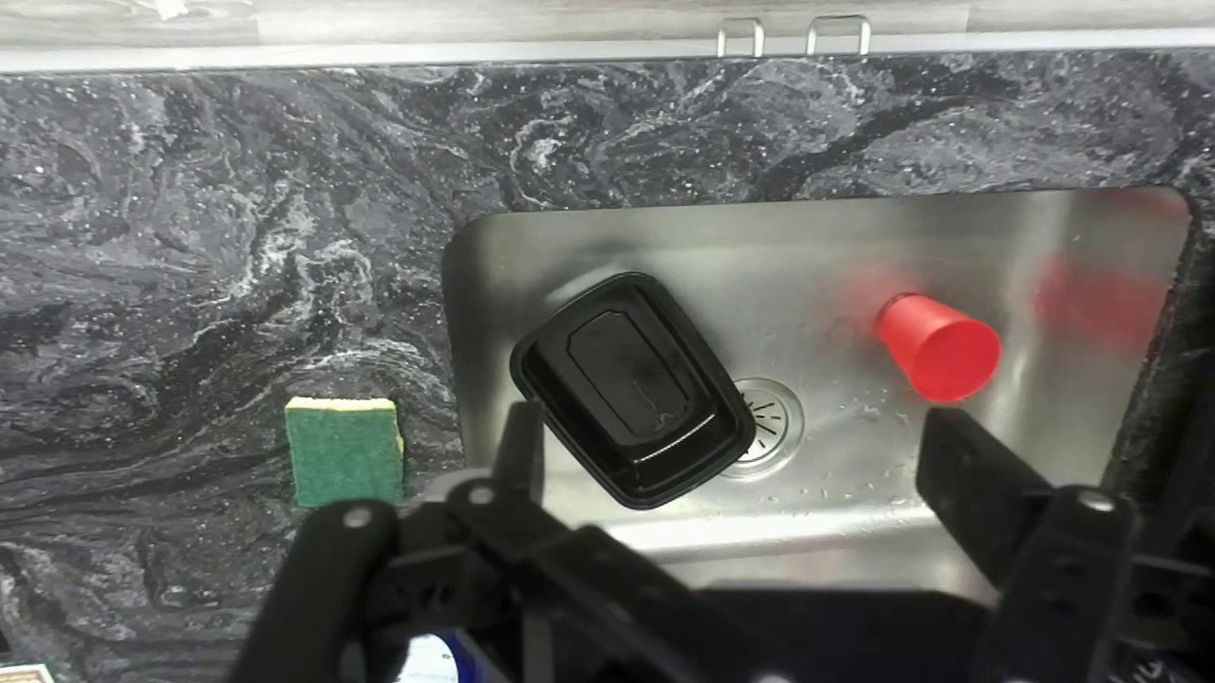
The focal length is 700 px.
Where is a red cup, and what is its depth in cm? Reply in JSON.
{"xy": [941, 351], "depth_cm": 56.0}
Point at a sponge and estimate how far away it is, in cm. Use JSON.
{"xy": [343, 454], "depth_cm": 47.3}
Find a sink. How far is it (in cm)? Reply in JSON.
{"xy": [834, 237], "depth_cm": 60.0}
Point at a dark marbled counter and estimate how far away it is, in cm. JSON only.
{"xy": [180, 248], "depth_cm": 41.9}
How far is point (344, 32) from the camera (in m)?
0.389
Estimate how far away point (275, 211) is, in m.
0.413
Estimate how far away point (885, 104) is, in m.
0.418
